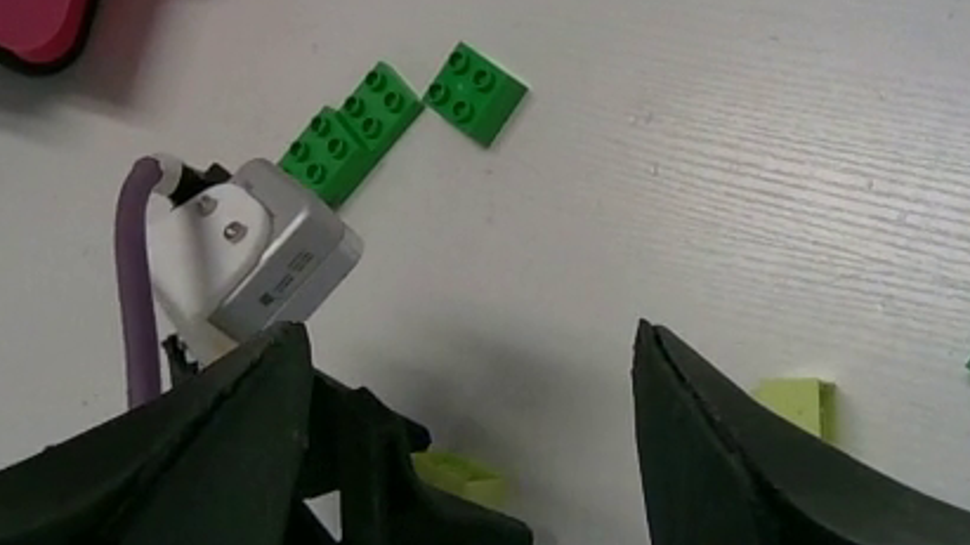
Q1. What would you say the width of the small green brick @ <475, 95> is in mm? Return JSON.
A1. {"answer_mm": 35}

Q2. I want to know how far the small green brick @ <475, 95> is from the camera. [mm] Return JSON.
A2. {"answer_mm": 398}

